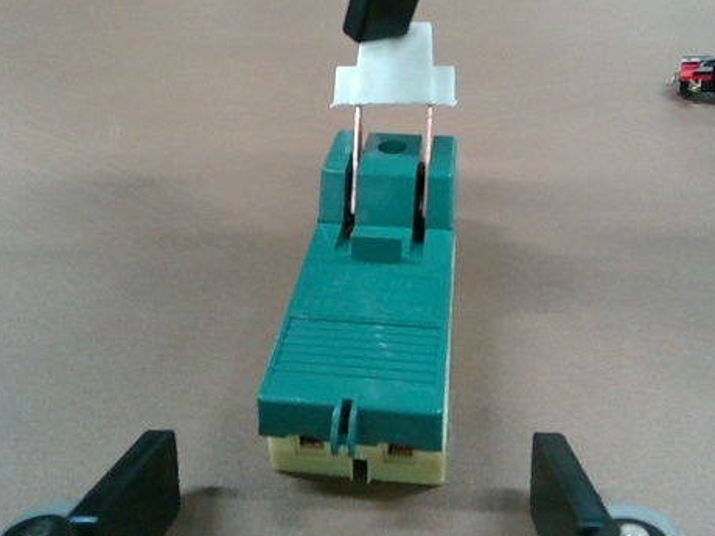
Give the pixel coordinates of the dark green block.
(358, 345)
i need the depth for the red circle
no red circle in this image
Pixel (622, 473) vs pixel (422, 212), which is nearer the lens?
pixel (622, 473)
